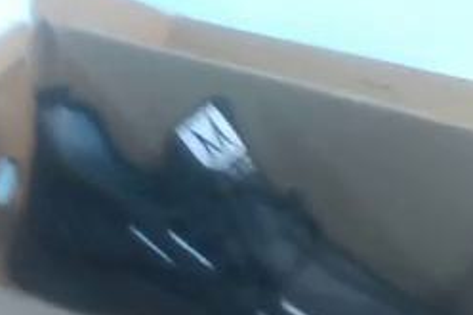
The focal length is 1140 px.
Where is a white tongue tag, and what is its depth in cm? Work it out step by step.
Position in the image: (206, 134)
Edges: (192, 115), (241, 177)
Apparent span = sqrt((241 - 192)**2 + (177 - 115)**2) = 79 px
Physical span ~ 3.9 cm
Depth = focal length * physical span / apparent span = 1140 * 3.9 / 79 = 56.3 cm
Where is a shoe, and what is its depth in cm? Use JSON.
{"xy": [189, 249], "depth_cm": 56.7}
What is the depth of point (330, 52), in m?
0.818
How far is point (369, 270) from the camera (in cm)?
59.0
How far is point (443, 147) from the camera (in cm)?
58.3
